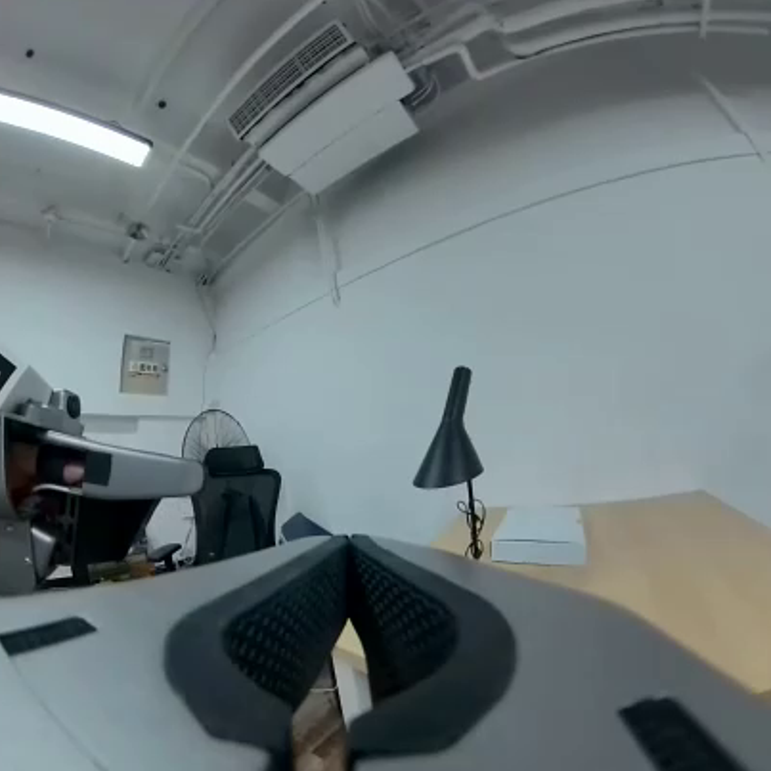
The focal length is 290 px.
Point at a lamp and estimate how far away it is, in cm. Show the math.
Position in the image: (450, 463)
Edge pixels: (423, 462), (481, 462)
Span in the image = 481 - 423 = 58 px
Real span ~ 11.2 cm
Depth = focal length * real span / span in the image = 290 * 11.2 / 58 = 56.0 cm
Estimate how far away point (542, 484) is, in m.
1.072
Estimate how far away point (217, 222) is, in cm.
220.4
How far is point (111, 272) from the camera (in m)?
2.154
